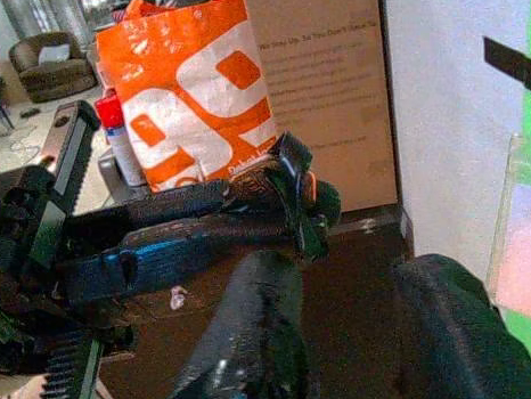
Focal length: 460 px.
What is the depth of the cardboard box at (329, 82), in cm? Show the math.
True size ≈ 15.1 cm
Edge pixels: (269, 88), (384, 77)
Size in the image = √((384 − 269)² + (88 − 77)²) = 116 px
Depth = focal length × true size / size in the image = 460 × 15.1 / 116 = 59.9 cm
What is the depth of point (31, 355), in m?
0.127
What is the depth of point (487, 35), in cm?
30.4
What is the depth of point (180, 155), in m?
0.776
